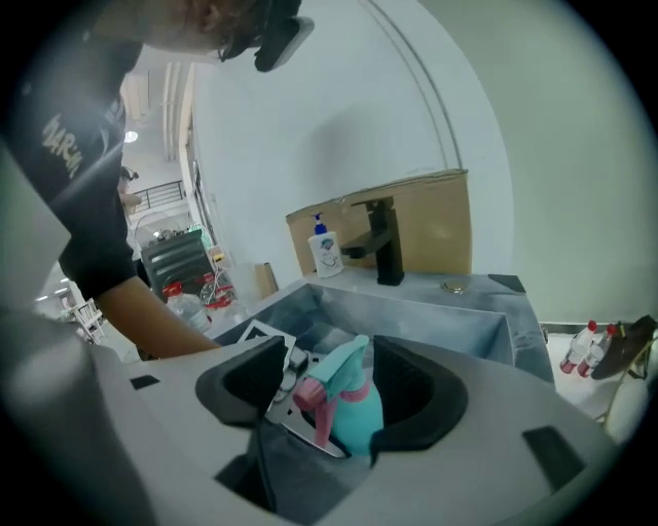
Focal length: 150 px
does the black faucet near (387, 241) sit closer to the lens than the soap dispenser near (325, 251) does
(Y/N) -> Y
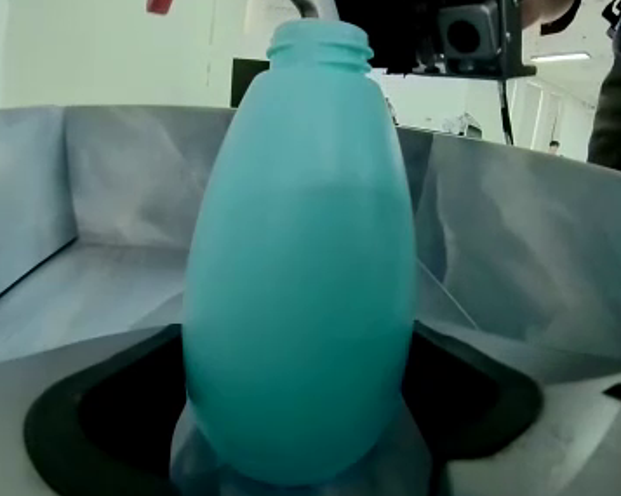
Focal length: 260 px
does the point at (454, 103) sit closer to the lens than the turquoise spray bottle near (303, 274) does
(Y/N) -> N
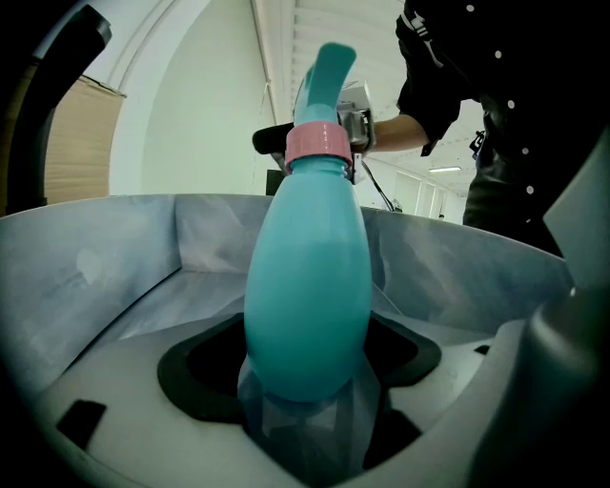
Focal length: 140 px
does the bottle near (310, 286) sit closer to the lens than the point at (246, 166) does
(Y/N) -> Y
